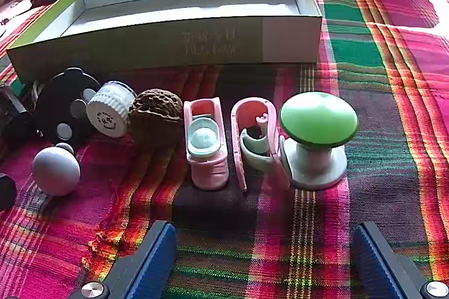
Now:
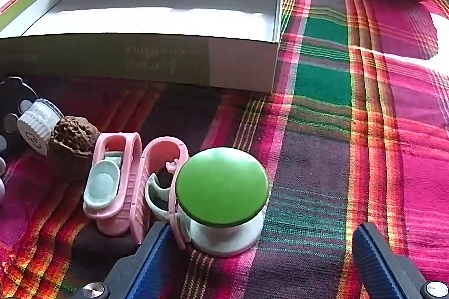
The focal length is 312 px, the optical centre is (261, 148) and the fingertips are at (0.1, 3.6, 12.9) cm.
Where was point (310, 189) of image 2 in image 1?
[374, 129]
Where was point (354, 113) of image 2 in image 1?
[388, 71]
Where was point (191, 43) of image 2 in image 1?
[244, 23]
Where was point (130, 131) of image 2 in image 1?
[212, 97]
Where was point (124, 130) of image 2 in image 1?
[205, 98]
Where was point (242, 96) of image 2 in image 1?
[293, 67]
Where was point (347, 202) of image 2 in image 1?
[405, 136]
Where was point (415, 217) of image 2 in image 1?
out of view
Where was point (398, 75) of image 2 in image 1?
[413, 41]
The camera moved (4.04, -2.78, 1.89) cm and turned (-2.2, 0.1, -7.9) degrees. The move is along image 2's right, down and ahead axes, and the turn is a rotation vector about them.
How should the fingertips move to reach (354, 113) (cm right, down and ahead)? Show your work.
Match in image 1: (388, 71)
Lens distortion: too large to triangulate
Depth by eye ~ 18.3 cm
Right of the camera ~ 5.7 cm
Down from the camera ~ -2.1 cm
Offset = (right, down, depth) - fingertips = (5.7, -2.1, 18.3) - (0.1, 3.6, 12.9) = (5.6, -5.7, 5.4) cm
Between the fingers? no
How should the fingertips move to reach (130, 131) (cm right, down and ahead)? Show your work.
Match in image 1: (212, 97)
Lens distortion: too large to triangulate
Depth by eye ~ 16.1 cm
Right of the camera ~ -7.2 cm
Down from the camera ~ -0.9 cm
Offset = (right, down, depth) - fingertips = (-7.2, -0.9, 16.1) - (0.1, 3.6, 12.9) = (-7.3, -4.5, 3.2) cm
Between the fingers? no
